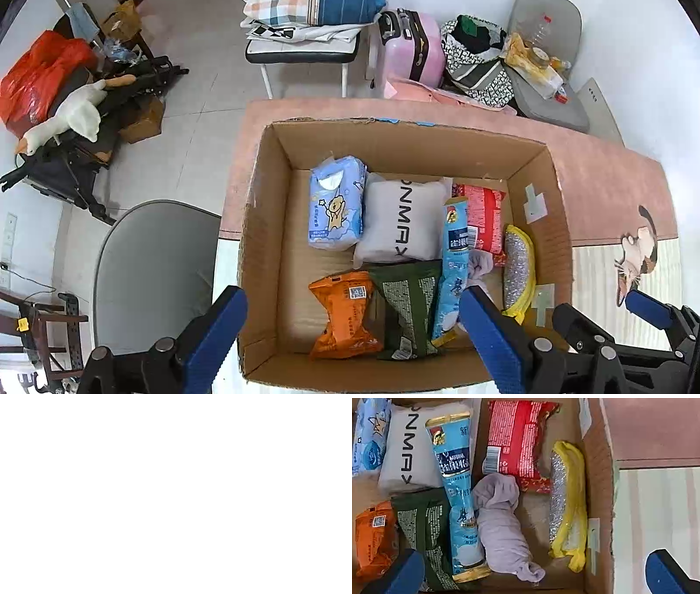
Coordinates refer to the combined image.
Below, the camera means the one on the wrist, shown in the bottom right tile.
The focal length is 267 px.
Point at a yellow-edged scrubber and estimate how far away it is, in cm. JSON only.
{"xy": [569, 501], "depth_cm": 24.5}
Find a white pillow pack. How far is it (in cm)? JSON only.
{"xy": [415, 449], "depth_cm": 25.7}
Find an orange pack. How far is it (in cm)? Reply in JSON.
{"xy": [376, 536], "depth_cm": 25.3}
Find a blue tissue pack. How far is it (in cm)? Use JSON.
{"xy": [370, 441], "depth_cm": 25.6}
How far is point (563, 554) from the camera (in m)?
0.270
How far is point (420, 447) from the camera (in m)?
0.257
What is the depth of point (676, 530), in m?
0.293
